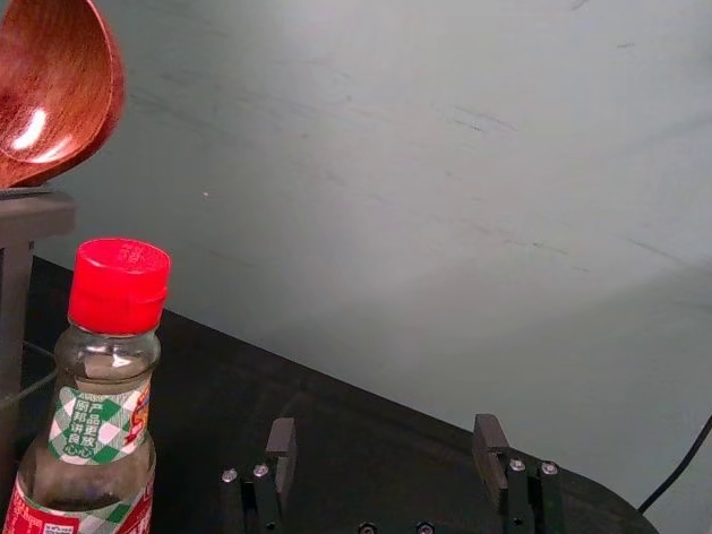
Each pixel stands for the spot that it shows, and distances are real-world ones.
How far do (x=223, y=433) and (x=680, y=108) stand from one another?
0.65 m

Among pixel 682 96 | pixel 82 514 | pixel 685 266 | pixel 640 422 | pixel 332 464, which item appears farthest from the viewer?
pixel 640 422

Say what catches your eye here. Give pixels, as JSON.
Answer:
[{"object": "red label", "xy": [37, 522]}]

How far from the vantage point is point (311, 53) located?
2.064 ft

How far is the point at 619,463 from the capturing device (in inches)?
28.92

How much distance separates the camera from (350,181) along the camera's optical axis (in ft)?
2.22

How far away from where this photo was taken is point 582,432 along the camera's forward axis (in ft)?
2.39

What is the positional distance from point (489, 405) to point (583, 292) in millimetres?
241

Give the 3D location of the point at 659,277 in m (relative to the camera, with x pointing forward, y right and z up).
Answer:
(0.635, 0.435, -0.015)

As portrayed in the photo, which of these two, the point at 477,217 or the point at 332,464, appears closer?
the point at 332,464

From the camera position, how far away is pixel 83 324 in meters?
0.15

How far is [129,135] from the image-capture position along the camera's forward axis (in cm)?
71.7

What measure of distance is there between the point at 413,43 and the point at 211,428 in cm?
53.8

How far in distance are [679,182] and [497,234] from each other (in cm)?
24.3

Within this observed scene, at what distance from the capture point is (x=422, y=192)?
66.1cm

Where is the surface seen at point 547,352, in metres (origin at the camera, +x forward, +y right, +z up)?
(0.700, 0.301, -0.134)

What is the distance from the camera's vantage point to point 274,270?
74.4cm

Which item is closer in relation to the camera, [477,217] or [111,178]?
[477,217]
